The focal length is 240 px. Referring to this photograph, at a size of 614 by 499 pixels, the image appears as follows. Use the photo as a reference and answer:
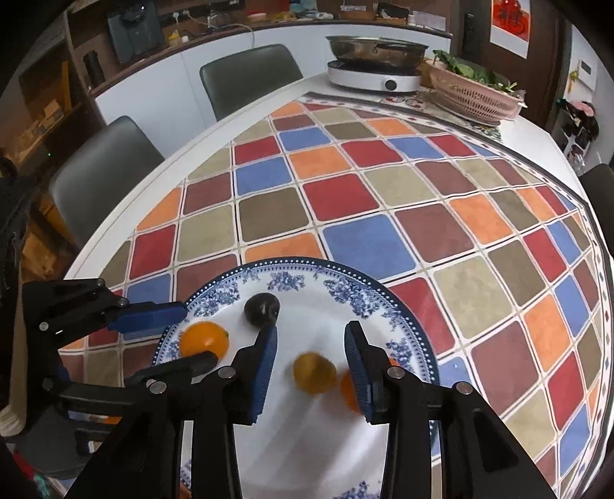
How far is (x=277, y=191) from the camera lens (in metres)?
0.26

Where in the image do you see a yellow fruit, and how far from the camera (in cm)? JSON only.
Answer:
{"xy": [315, 372], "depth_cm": 13.4}

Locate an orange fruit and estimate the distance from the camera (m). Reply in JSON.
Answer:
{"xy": [203, 339], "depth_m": 0.145}

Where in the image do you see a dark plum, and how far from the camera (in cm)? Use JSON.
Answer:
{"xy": [262, 304], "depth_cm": 16.2}

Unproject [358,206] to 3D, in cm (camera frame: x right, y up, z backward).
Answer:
(4.9, 6.0, -23.5)

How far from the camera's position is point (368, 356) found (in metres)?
0.09

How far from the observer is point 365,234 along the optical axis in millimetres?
215

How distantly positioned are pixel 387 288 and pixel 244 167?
24.5 centimetres

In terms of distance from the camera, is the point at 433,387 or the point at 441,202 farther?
the point at 441,202

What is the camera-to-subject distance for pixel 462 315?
163 millimetres

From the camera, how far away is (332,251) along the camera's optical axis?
208 millimetres

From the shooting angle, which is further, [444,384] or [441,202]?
[441,202]

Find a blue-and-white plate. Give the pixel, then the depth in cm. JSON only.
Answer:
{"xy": [376, 303], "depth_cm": 16.6}

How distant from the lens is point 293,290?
0.598 ft

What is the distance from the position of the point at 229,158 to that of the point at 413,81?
46.1 cm

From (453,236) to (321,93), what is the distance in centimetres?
47.2

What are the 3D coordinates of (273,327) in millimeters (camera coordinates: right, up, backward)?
(-18, -31, -111)

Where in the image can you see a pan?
(374, 61)

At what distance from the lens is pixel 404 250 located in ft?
0.66

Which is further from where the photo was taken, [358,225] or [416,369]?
[358,225]

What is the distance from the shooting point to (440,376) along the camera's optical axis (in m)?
0.14

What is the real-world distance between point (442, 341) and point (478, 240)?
12.0 centimetres
